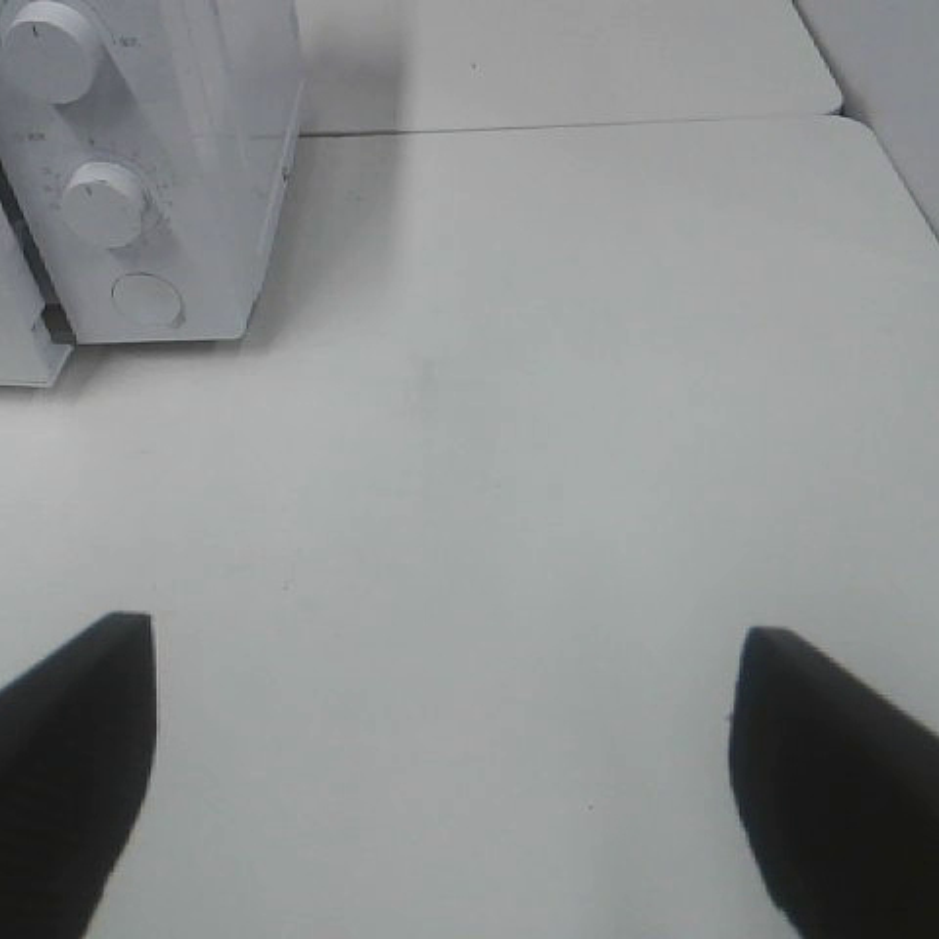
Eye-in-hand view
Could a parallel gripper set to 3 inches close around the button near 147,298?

yes

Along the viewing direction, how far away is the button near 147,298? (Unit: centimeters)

50.7 centimeters

